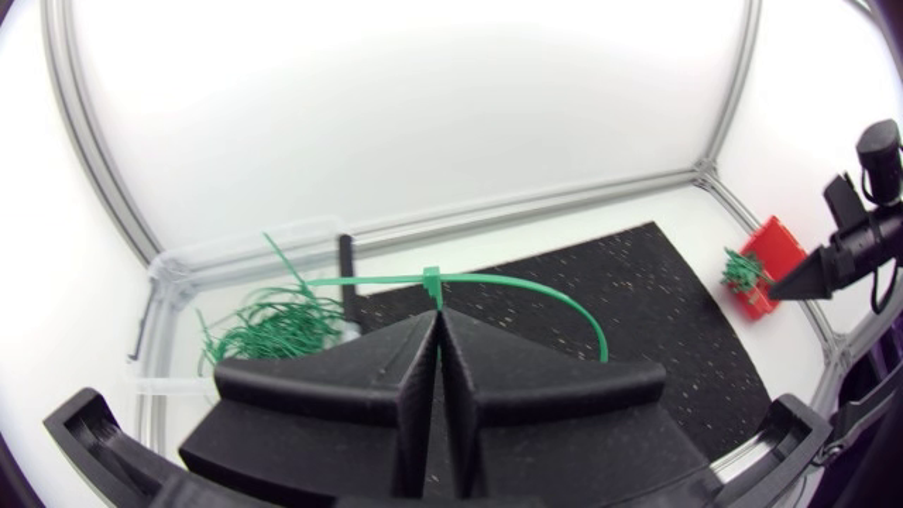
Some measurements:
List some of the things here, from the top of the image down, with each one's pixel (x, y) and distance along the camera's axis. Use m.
1. clear plastic bin: [215, 280]; 0.459 m
2. black speckled mat: [648, 302]; 0.431 m

